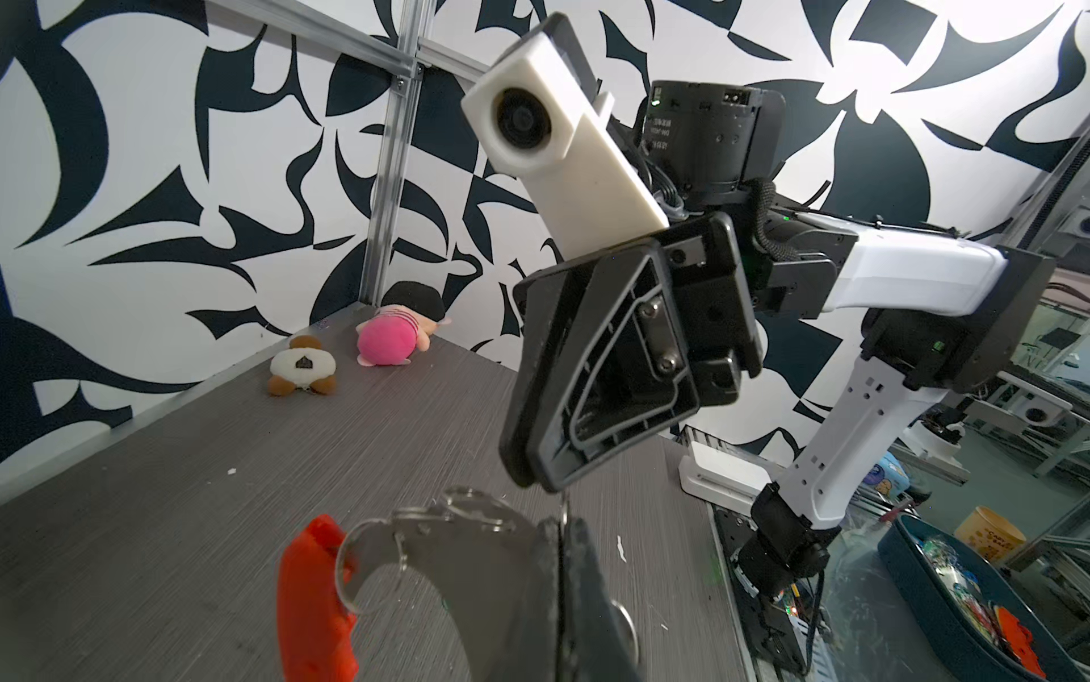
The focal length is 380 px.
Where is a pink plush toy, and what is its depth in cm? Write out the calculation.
Location: (399, 330)
Opposite edges: (401, 306), (404, 364)
Span in the image = √((404 − 401)² + (364 − 306)²) = 58 px
Real span ≈ 9.3 cm
Distance = focal length × real span ÷ span in the image = 380 × 9.3 ÷ 58 = 60.9 cm
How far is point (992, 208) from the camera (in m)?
0.608
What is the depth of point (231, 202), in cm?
46.6
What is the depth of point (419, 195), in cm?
74.8
